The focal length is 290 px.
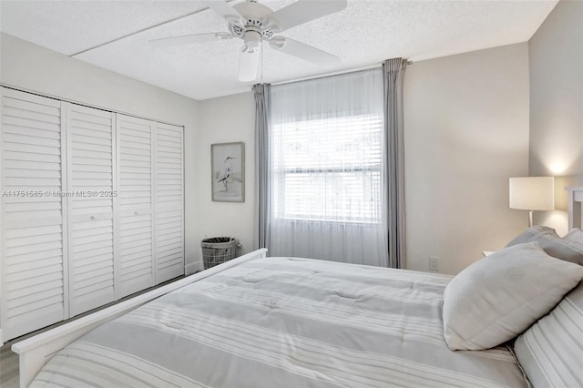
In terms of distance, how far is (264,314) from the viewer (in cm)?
129

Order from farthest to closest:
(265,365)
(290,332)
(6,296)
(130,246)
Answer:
1. (130,246)
2. (6,296)
3. (290,332)
4. (265,365)

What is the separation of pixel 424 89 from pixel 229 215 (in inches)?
109

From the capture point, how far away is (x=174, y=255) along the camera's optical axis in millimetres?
3836

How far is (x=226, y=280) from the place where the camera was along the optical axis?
1.76 m

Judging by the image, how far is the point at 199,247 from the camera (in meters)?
4.23

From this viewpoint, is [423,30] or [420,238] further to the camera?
[420,238]

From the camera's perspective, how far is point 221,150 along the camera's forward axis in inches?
156

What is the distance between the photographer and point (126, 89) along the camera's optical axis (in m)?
3.21

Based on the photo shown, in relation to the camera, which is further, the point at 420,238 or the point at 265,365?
the point at 420,238

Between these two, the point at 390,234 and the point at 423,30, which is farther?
the point at 390,234

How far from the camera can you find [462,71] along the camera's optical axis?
8.89ft

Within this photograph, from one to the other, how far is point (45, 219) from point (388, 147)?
3266 mm

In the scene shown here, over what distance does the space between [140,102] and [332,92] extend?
2.23 metres

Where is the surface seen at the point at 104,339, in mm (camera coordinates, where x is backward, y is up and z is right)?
(-1100, -555, -715)

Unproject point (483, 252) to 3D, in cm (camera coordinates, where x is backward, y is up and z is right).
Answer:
(-249, -51, 166)

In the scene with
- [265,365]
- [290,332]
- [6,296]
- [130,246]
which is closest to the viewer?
[265,365]

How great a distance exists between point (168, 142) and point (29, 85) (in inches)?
57.4

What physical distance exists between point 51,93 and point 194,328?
2.69m

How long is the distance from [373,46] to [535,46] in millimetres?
1285

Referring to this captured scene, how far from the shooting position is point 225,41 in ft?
8.11

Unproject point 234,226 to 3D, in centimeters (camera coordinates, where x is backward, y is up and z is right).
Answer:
(-391, -44, -77)

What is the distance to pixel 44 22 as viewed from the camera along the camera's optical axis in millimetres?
2156
